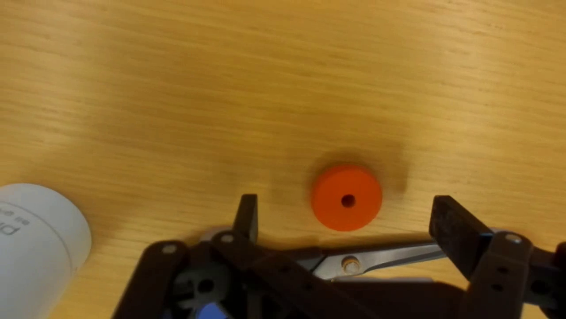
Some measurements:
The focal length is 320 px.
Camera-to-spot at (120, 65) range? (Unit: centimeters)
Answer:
14.9 centimetres
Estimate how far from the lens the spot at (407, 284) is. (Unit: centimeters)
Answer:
9.5 centimetres
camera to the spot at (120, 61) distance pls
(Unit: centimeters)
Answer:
14.9 centimetres
